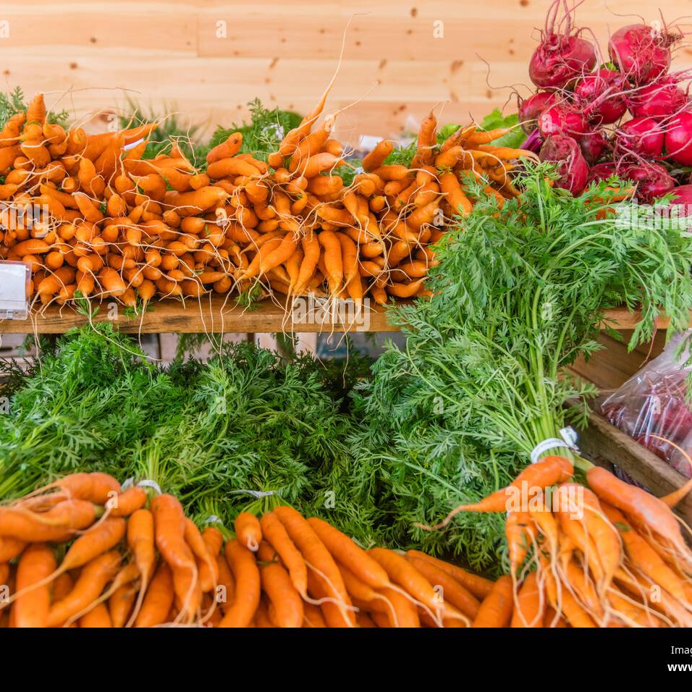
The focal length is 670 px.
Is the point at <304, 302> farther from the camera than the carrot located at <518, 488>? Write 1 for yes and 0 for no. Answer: 1
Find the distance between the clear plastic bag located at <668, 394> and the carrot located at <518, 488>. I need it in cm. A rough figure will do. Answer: About 27 centimetres.
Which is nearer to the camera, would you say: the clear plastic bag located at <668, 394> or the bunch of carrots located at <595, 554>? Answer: Looks like the bunch of carrots.
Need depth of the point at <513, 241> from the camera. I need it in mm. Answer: The point at <513, 241> sits about 637 millimetres away.
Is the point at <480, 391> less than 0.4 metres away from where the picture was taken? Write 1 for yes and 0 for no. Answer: 0
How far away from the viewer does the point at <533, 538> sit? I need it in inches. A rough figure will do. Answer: About 21 inches from the camera.
